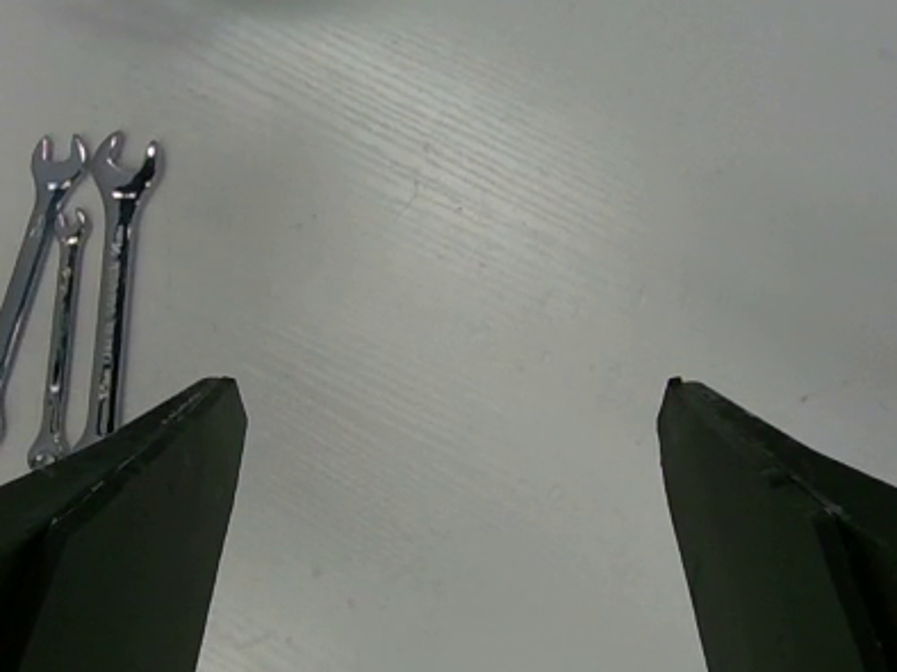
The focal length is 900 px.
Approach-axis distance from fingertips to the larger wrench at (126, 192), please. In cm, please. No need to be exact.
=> The forward distance from the fingertips along the approach axis to the larger wrench at (126, 192) is 19 cm.
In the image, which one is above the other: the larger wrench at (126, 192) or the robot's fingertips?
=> The larger wrench at (126, 192) appears above the robot's fingertips in the image.
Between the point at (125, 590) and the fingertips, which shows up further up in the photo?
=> In the photo, the fingertips appear further up.
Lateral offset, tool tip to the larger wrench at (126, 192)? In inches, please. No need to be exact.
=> The left/right gap between the gripper fingers and the larger wrench at (126, 192) measures 5 in to the left.
